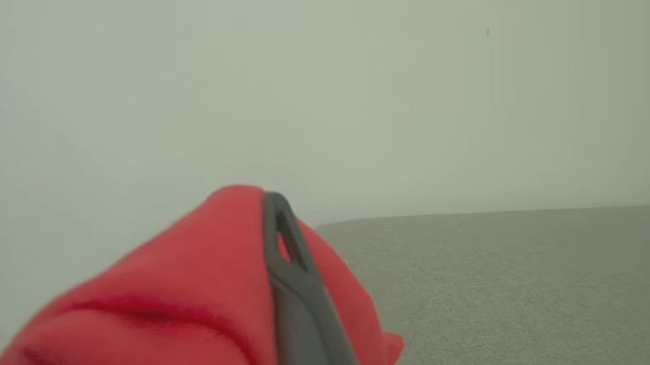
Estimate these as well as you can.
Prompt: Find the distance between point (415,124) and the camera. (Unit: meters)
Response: ~0.648 meters.

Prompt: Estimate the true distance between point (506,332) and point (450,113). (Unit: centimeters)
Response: ~35.4 centimeters.

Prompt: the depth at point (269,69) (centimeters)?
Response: ~57.1 centimeters.

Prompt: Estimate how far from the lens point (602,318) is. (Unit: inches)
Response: ~15.0 inches.

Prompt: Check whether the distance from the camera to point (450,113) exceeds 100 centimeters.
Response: No.

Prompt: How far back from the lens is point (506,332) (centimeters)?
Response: ~37.2 centimeters.

